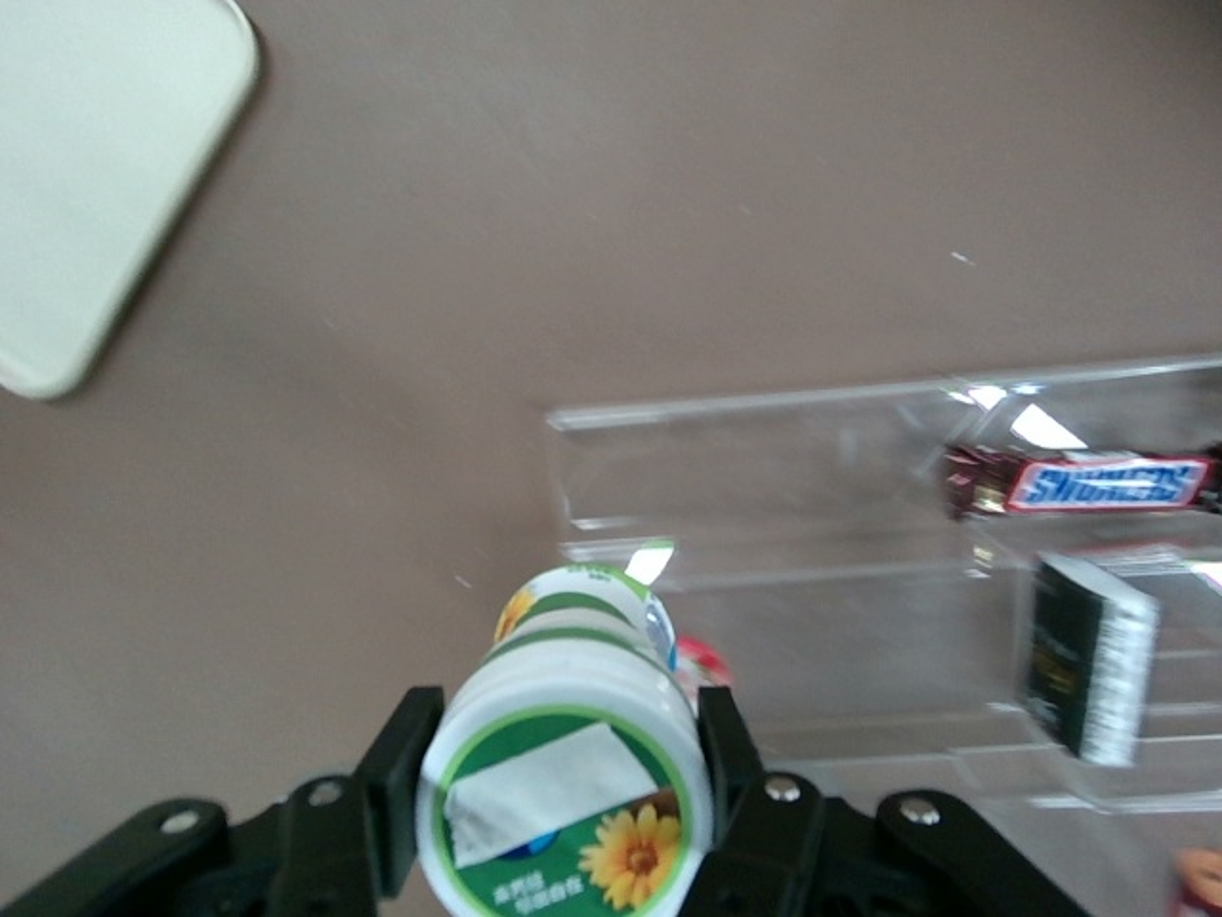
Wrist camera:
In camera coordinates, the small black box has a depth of 11.8 inches.
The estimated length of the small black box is 3.1 inches.
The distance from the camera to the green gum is 5.1 inches.
